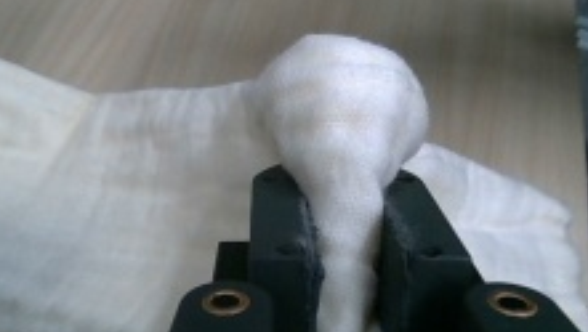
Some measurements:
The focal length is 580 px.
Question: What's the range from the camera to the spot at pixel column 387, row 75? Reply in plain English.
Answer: From the lens, the spot at pixel column 387, row 75 is about 5 in away.

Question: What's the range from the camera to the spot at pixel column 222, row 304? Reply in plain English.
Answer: From the lens, the spot at pixel column 222, row 304 is about 3 in away.

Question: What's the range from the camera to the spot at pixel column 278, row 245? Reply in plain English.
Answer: From the lens, the spot at pixel column 278, row 245 is about 3 in away.

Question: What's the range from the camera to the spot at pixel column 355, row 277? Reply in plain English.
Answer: From the lens, the spot at pixel column 355, row 277 is about 4 in away.

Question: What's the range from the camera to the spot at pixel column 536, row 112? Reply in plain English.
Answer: From the lens, the spot at pixel column 536, row 112 is about 12 in away.

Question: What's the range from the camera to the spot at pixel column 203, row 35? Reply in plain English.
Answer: From the lens, the spot at pixel column 203, row 35 is about 12 in away.

